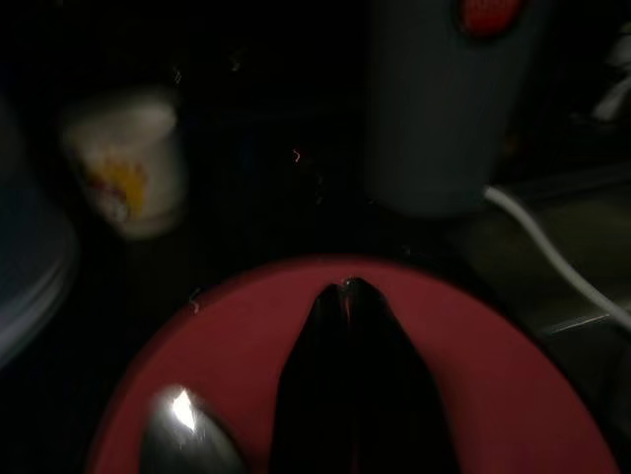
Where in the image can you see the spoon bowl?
(188, 434)

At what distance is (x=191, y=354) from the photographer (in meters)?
0.220

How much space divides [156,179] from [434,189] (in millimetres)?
215

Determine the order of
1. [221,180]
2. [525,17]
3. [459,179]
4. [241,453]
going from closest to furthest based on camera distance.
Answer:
1. [241,453]
2. [525,17]
3. [459,179]
4. [221,180]

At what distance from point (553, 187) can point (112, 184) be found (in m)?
0.403

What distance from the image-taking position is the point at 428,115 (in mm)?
281

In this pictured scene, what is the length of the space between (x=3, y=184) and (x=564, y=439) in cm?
31.9

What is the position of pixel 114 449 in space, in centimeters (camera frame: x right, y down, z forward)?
(-9.6, 10.0, 18.7)

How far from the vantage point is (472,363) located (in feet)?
0.696

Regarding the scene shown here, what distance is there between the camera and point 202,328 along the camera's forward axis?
0.231 metres

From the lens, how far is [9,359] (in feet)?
0.808

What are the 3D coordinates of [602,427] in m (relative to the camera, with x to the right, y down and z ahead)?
(0.143, 0.096, 0.200)

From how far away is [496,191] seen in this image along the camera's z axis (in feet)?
1.271

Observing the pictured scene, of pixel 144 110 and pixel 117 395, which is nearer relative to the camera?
pixel 117 395

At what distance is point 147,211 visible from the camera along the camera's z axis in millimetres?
310

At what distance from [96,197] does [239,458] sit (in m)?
0.223

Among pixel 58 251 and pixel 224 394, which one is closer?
pixel 224 394

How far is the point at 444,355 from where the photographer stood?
21.5 centimetres
